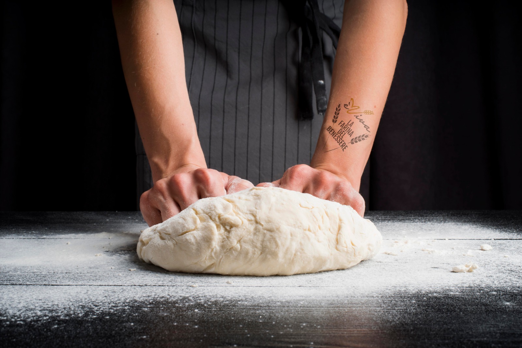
Judging from the image, the dough near [260, 235] is about 0.285m long.
The dough near [260, 235] sits 0.608m from the camera.
